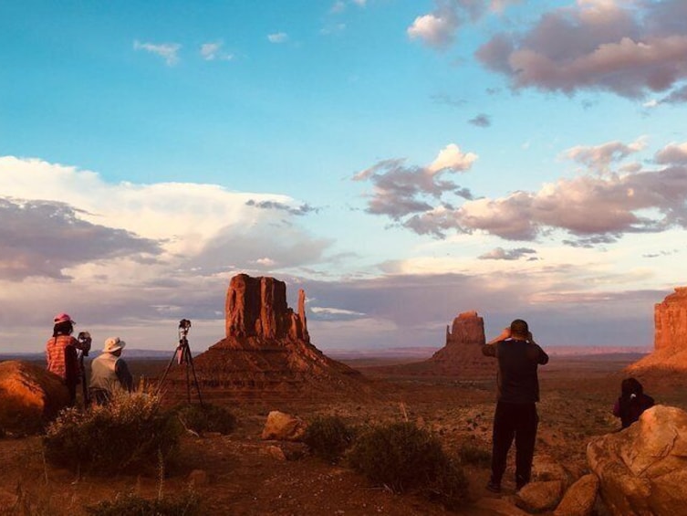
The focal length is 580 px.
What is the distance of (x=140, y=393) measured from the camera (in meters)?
8.17

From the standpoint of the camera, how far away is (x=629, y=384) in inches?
375

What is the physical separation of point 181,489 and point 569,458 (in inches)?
434

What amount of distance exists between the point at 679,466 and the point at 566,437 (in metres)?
13.9

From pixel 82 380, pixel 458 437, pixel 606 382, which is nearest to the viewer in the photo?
pixel 82 380

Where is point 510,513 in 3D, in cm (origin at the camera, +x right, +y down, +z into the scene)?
(217, 332, 751)

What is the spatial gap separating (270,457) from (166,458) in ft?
7.63

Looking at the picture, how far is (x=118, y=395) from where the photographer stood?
8.25 m

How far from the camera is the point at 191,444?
10.2 meters

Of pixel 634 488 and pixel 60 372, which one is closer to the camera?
pixel 634 488

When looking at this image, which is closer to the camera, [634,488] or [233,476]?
[634,488]

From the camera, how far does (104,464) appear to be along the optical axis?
7439 millimetres

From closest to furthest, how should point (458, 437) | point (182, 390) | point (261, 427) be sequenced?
1. point (458, 437)
2. point (261, 427)
3. point (182, 390)

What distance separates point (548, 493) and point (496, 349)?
201cm

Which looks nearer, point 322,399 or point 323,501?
point 323,501

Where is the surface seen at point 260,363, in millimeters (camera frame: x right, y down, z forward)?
(-10867, 13907, 76426)

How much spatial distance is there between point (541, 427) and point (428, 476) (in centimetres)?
1551

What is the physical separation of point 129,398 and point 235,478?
1.83 metres

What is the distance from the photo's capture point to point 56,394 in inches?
441

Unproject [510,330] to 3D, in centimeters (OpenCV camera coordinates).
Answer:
(236, 102, 817)

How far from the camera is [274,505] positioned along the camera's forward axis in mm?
6942

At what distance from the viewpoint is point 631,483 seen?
6979mm

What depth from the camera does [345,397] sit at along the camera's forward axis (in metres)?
65.2
